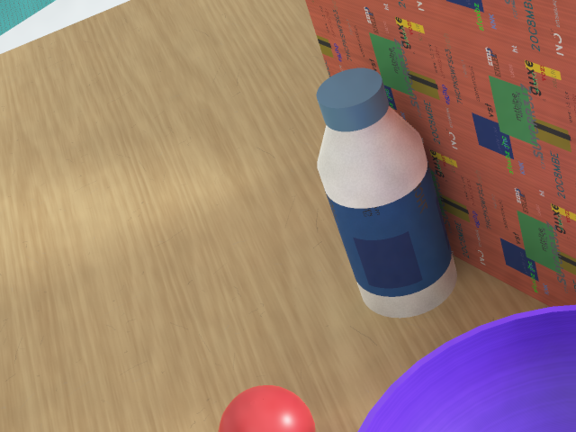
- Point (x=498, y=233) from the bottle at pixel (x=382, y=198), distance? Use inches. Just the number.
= 2.4
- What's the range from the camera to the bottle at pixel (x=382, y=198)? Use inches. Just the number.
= 19.6
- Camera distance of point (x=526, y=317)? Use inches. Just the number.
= 17.9
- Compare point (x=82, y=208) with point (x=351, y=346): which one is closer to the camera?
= point (x=351, y=346)
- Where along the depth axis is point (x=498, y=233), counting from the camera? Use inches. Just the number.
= 20.5
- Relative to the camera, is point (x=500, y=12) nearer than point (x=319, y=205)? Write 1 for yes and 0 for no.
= 1
